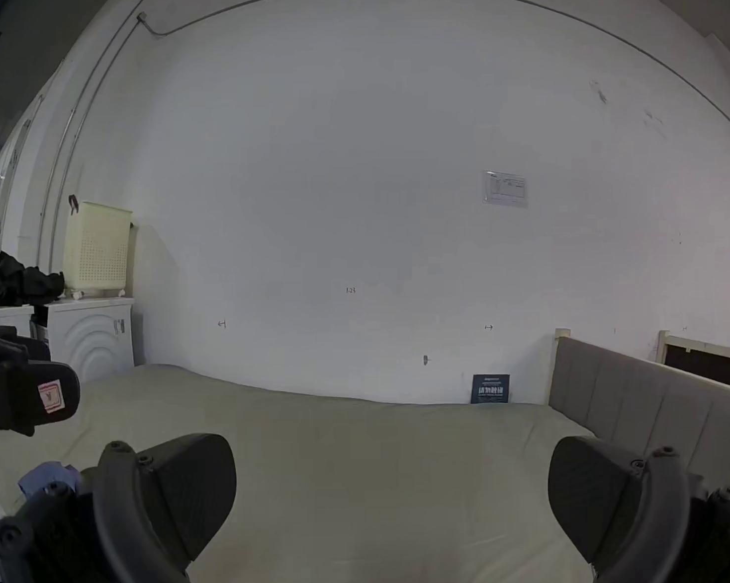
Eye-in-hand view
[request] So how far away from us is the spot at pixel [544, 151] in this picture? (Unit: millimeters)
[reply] 1085mm
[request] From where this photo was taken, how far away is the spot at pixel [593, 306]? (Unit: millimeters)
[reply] 1051mm
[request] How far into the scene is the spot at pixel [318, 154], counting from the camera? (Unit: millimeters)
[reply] 1229mm
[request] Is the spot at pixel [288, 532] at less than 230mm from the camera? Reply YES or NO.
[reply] NO
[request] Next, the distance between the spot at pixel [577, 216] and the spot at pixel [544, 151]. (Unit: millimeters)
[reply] 360mm
